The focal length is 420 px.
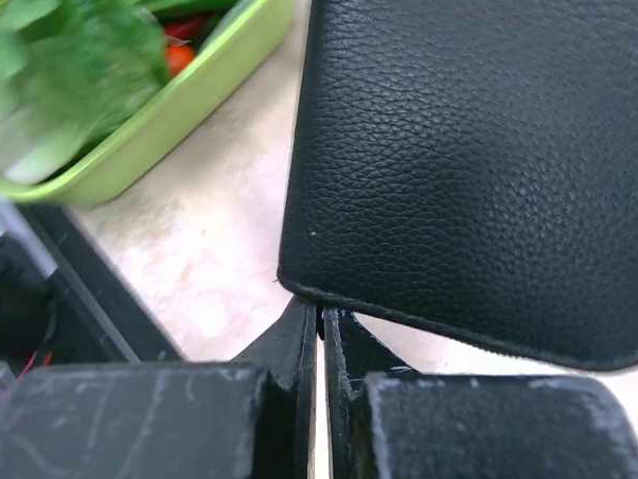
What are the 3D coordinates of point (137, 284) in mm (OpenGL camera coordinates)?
(-165, -41, -380)

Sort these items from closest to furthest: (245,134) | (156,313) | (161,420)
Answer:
(161,420) → (156,313) → (245,134)

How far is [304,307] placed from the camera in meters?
0.118

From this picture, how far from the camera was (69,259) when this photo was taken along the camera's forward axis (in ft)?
1.316

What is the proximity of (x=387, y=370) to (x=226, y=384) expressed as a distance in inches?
2.03

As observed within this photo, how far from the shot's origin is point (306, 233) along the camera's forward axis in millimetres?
115

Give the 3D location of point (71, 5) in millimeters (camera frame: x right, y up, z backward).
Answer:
(-162, 153, -273)

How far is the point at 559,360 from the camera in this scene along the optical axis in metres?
0.102

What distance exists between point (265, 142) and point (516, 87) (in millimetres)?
329

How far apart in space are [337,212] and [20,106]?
28.4 centimetres

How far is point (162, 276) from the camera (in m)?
0.378

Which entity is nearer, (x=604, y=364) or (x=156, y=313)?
(x=604, y=364)

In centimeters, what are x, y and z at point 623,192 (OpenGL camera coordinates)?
(7.0, 1.1, -9.3)

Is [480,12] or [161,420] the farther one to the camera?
[480,12]

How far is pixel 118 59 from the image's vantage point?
0.971 feet

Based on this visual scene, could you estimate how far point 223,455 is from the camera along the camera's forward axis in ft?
0.101

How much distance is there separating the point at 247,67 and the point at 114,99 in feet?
0.454

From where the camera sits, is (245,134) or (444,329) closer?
(444,329)

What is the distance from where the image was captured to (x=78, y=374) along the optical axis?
0.034 m

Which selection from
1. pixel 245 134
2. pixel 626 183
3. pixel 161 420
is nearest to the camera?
pixel 161 420

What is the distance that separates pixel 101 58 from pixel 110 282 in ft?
0.643

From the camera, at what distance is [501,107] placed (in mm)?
97

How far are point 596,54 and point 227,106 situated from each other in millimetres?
380
